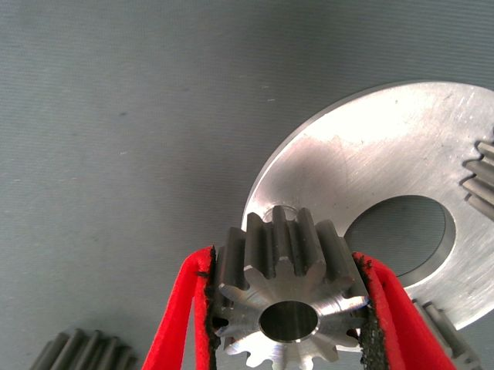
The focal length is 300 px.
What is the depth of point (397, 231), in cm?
13.6
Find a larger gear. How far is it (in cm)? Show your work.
Location: (292, 292)
Opposite edges: (216, 287), (364, 287)
Span in pixels = 364 - 216 = 148 px
Physical span: about 3.7 cm
Distance = focal length * physical span / span in pixels = 300 * 3.7 / 148 = 7.5 cm
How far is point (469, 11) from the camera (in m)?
0.101
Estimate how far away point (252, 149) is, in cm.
11.7
